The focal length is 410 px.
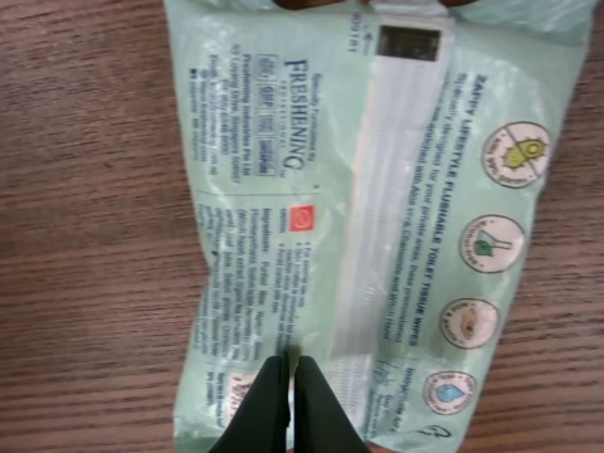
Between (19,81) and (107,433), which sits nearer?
(19,81)

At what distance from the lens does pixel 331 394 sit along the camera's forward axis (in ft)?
0.240

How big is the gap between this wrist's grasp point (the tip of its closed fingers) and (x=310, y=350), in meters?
0.009

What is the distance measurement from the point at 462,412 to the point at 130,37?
0.124 m

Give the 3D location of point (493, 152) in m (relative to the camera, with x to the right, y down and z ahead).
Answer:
(0.039, -0.015, 0.084)

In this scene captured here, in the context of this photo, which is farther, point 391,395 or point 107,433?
point 107,433

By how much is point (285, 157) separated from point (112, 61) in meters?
0.051

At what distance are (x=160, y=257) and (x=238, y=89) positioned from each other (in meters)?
0.059

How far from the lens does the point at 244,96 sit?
8.1 centimetres

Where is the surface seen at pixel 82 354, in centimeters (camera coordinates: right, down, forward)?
(-7.2, 4.2, 13.1)

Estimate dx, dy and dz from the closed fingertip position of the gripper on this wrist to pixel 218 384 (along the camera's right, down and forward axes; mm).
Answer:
(-19, 6, 10)

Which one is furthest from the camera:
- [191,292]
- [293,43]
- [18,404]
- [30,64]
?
[18,404]

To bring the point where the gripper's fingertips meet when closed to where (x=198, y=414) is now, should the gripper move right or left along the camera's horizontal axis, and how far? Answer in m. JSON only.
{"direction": "left", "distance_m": 0.025}

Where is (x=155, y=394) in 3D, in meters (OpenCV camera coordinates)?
(-0.050, 0.057, 0.137)

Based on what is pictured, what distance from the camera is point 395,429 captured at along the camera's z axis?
0.108 meters

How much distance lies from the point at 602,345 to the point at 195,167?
12.7 centimetres

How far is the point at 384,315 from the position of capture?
3.86 inches

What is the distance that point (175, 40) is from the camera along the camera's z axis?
8.1cm

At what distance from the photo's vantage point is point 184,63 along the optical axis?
0.081 m

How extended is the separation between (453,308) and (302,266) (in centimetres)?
3.7

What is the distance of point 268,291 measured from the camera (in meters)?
0.096

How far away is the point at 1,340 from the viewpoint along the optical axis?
13.1 cm

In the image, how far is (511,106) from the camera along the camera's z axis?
8.0cm

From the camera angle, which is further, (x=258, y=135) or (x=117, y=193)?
(x=117, y=193)

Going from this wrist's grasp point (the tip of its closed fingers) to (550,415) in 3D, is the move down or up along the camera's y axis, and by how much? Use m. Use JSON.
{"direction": "down", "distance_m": 0.027}

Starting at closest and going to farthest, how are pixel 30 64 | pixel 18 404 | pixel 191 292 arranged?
pixel 30 64 → pixel 191 292 → pixel 18 404

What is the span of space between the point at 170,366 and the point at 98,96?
85mm
